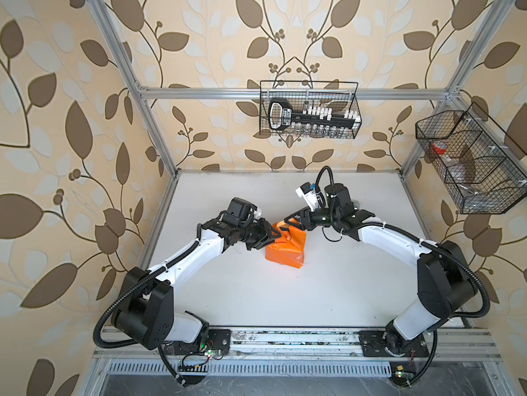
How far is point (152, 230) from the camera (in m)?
1.075
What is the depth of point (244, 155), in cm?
119.4
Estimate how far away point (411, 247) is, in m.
0.509
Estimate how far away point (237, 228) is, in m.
0.664
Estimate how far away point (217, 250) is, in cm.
58.3
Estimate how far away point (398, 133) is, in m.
1.085
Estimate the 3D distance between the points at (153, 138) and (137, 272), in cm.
80.4
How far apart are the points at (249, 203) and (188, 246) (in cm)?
21.3
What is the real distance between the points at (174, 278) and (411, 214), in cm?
100.9
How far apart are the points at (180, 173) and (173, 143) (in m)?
0.166
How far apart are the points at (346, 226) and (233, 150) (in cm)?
70.9
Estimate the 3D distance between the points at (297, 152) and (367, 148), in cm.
32.5
